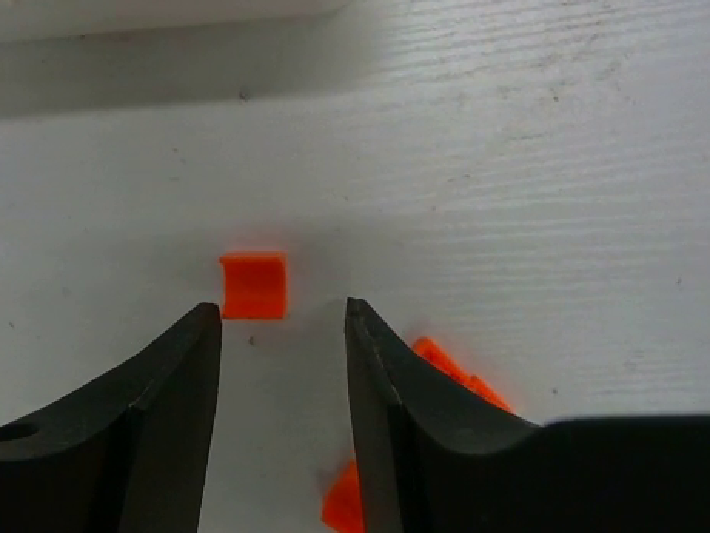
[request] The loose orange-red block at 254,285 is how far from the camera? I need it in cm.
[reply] 16 cm.
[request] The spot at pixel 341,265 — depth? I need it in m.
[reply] 0.16 m.
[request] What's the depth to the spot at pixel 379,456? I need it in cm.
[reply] 8 cm.
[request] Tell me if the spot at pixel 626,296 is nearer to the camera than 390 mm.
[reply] Yes.
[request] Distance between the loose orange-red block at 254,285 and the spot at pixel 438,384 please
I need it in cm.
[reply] 7 cm.
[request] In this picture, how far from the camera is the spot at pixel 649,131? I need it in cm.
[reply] 15 cm.
